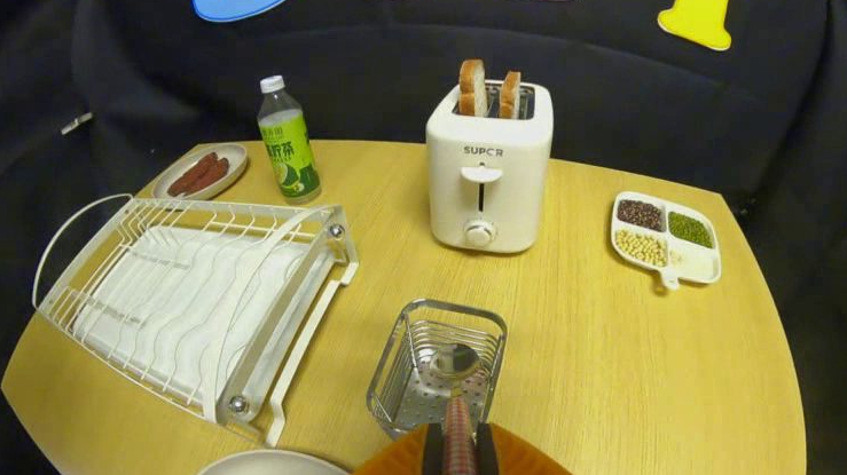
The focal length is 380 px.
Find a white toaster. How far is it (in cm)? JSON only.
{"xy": [484, 149], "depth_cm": 31.9}
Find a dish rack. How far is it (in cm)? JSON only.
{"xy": [183, 298], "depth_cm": 35.0}
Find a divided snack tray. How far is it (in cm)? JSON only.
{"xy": [688, 260], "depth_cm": 41.0}
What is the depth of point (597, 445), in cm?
26.6
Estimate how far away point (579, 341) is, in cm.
34.2
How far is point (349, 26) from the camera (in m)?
0.48
